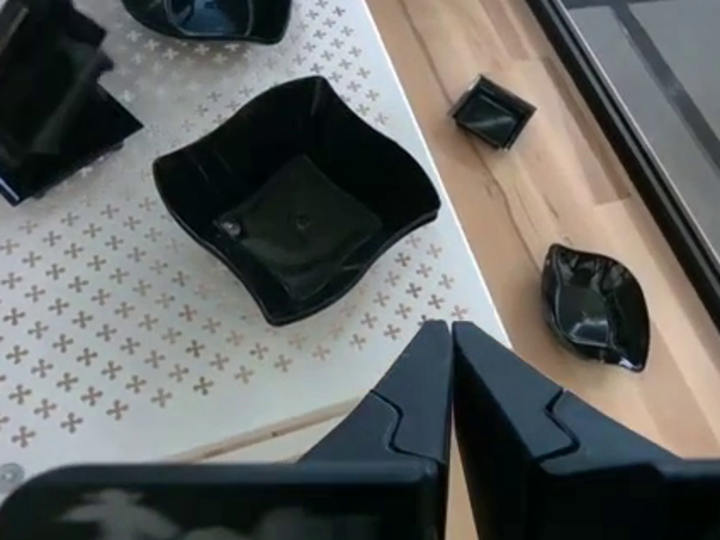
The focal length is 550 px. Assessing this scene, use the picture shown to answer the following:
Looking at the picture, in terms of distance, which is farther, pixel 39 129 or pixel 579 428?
pixel 39 129

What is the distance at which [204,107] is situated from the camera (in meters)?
0.283

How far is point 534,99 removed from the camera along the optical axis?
0.513 metres

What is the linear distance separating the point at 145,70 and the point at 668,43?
81.24 inches

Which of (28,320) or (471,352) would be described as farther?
(28,320)

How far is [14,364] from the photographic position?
224 millimetres

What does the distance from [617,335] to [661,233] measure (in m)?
0.130

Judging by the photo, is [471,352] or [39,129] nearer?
[471,352]

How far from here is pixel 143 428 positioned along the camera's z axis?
21.8 cm

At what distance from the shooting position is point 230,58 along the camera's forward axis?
0.977ft

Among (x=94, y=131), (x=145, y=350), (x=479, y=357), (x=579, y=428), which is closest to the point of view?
(x=579, y=428)

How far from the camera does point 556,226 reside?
45.5 cm

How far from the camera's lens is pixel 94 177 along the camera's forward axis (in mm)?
261

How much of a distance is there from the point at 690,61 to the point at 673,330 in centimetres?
181.2

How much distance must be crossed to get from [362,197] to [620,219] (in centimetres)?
30.8

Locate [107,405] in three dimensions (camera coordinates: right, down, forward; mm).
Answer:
(-95, 51, 220)

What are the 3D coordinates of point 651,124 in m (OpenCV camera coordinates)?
(0.916, -0.457, 1.648)

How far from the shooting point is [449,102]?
19.68 inches

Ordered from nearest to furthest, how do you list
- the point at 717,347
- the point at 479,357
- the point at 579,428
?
the point at 579,428, the point at 479,357, the point at 717,347

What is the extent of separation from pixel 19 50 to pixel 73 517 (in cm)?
24.5

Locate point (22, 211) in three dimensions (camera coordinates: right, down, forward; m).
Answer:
(-0.144, -0.025, 0.250)

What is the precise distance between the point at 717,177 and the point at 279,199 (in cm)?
177.1

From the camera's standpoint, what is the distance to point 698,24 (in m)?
1.887
